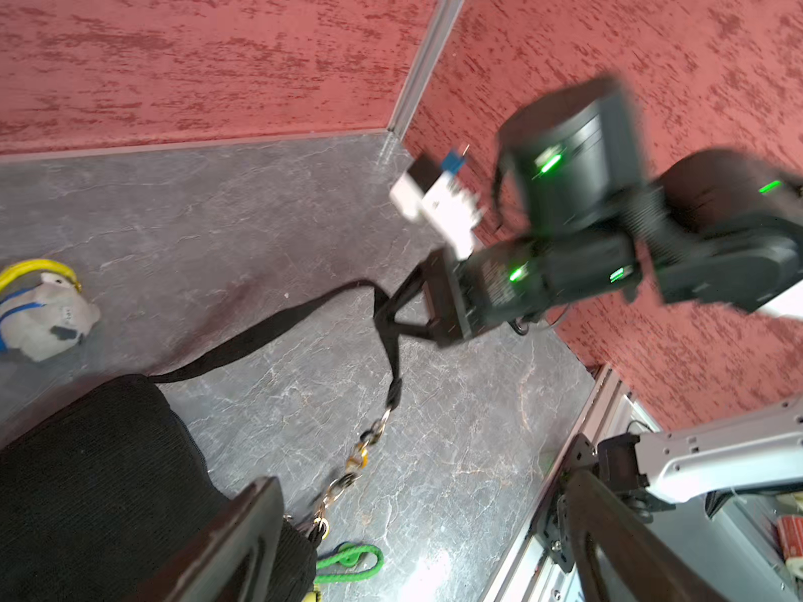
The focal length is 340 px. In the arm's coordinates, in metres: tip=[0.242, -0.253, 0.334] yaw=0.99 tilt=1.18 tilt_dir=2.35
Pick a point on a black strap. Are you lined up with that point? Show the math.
Black strap: at (223, 354)
Where the gripper would land if it went straight down: (268, 554)
Offset right in the picture ≈ -0.097 m
Offset up in the picture ≈ 0.177 m
Picture right, in the arm's axes = (cos(yaw), sin(yaw)) = (cos(0.99), sin(0.99)) = (0.549, 0.836)
Picture up, in the arm's axes = (-sin(yaw), cos(yaw)) = (-0.836, 0.549)
Move = offset right × picture right + offset up × picture up = -0.097 × (0.549, 0.836) + 0.177 × (-0.836, 0.549) = (-0.201, 0.016) m
New position = tip + move = (0.242, -0.253) + (-0.201, 0.016) = (0.041, -0.237) m
Length of the move = √((-0.201)² + 0.016²) = 0.202 m
Lined up (within 0.02 m)? 0.202 ≥ 0.02, so no
